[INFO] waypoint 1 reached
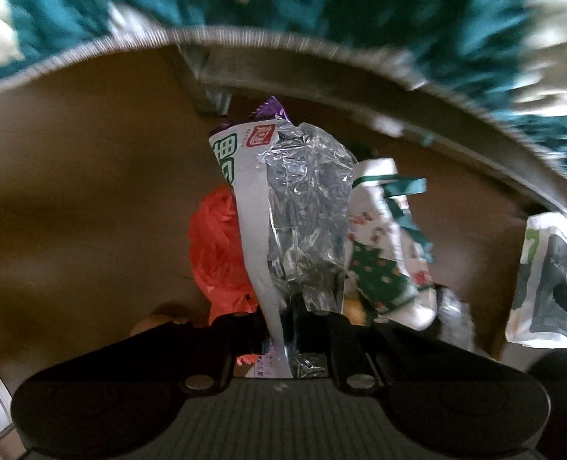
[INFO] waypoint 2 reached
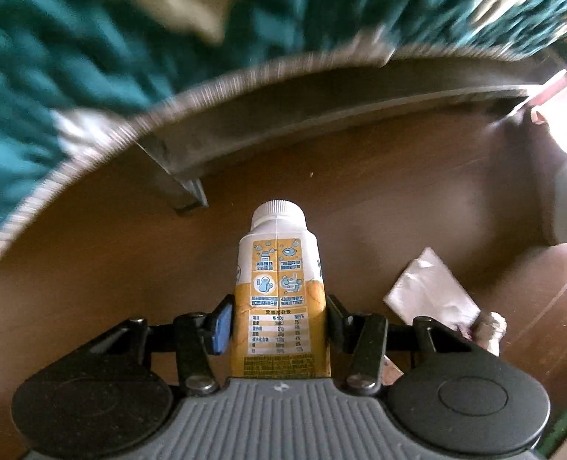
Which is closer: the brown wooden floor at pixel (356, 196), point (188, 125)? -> Point (188, 125)
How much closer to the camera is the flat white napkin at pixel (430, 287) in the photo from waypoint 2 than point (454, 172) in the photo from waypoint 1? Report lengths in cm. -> 4.8 cm
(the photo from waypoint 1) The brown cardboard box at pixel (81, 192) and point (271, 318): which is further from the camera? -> The brown cardboard box at pixel (81, 192)
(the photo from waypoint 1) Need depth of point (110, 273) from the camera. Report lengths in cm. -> About 33.0 cm
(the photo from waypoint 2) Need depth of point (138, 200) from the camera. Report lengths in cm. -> About 28.8 cm
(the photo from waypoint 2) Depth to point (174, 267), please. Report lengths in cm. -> About 28.0 cm
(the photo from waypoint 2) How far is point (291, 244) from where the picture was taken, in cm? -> About 13.3 cm
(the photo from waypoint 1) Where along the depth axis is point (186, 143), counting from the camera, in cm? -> About 32.1 cm
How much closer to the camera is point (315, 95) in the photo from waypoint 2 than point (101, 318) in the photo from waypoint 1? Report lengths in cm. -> 13.0 cm
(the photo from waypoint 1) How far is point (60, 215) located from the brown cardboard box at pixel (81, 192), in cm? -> About 5.9 cm
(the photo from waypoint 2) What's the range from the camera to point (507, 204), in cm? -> About 30.6 cm
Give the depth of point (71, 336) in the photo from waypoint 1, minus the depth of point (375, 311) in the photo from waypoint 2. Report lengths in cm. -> 5.5 cm
